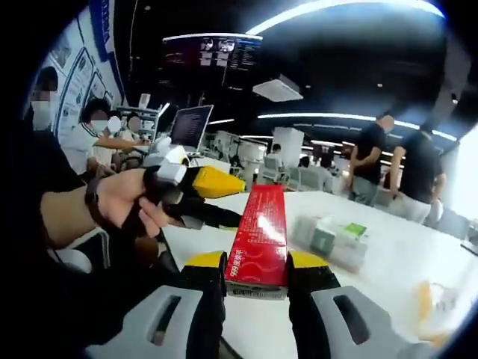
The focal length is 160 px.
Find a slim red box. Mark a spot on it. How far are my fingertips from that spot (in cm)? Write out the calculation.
Where the fingertips would meet: pixel (268, 246), depth ~ 12.8 cm
Slim red box: pixel (256, 263), depth ~ 9.6 cm
Ahead = object depth - fingertip depth = 9.6 - 12.8 = -3.2 cm
Right of the fingertips ~ -1.1 cm
Down from the fingertips ~ -0.1 cm
Straight-line distance = sqrt(ahead**2 + right**2 + down**2) = sqrt((-3.2)**2 + (-1.1)**2 + (-0.1)**2) = 3.4 cm
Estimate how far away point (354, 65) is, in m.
1.70
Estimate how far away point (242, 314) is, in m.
0.14
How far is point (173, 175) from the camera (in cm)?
13.7
